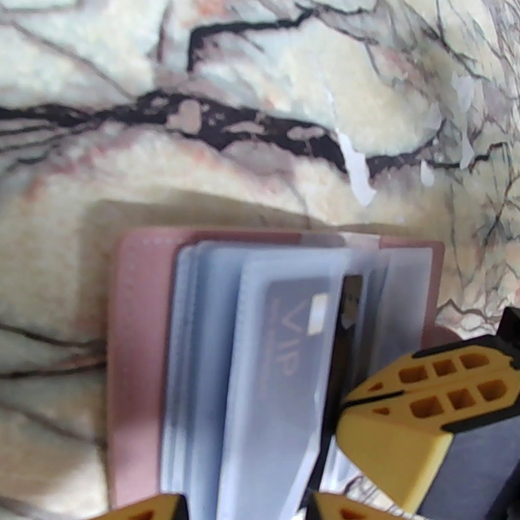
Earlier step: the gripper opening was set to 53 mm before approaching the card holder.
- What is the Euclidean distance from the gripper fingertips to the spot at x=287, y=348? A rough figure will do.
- 4 centimeters.
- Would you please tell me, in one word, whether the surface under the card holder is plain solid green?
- No
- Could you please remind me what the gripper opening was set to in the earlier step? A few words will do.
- It was 53 mm.
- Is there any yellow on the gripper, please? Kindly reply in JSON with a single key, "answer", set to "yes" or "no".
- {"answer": "yes"}
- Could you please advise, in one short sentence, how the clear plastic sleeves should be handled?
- Grip the sleeves gently by their edges so that they don't crease or tear.
